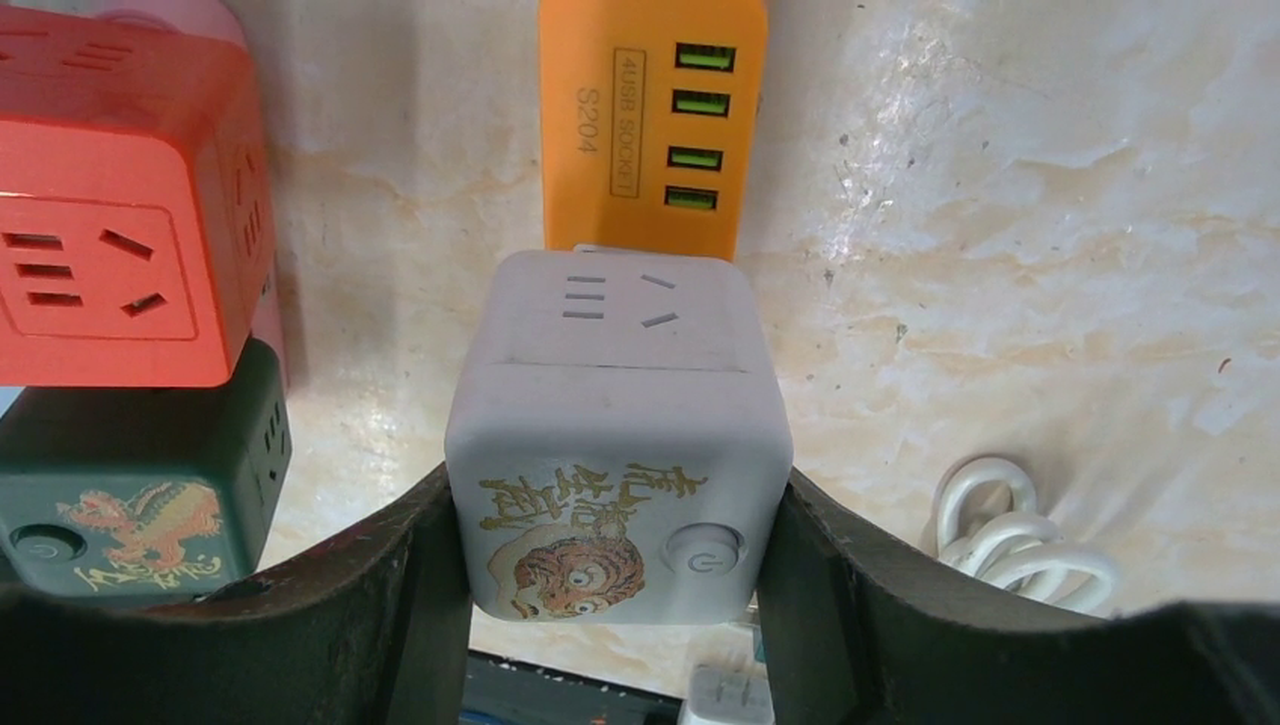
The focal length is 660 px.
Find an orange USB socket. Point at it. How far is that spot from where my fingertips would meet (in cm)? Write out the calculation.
Where the fingertips would meet: at (622, 457), depth ≈ 14.9 cm
Orange USB socket: at (651, 64), depth ≈ 13.4 cm
Forward = object depth − fingertip depth = 13.4 − 14.9 = -1.5 cm
Right of the fingertips ≈ 0.6 cm
Down from the fingertips ≈ -8.3 cm
Distance = √(forward² + right² + down²) = √((-1.5)² + 0.6² + (-8.3)²) = 8.5 cm
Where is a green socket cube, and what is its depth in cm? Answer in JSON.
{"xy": [144, 468], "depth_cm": 15.8}
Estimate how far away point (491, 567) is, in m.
0.12
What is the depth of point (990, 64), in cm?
15.7
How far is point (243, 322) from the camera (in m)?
0.15
